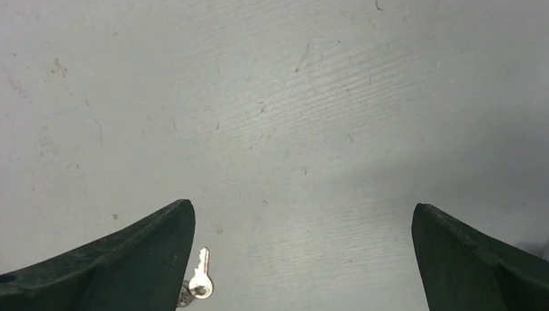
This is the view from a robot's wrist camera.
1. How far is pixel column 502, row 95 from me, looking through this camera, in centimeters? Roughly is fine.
Estimated at 22 centimeters.
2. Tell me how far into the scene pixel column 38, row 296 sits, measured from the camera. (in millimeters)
Roughly 67 millimeters from the viewpoint.
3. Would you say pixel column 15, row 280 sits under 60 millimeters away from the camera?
Nope
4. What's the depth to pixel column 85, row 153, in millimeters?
It's roughly 333 millimeters from the lens.
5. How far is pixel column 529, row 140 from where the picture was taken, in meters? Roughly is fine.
Somewhere near 0.22 meters.
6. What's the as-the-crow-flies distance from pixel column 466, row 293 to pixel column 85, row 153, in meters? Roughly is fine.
Around 0.31 meters.
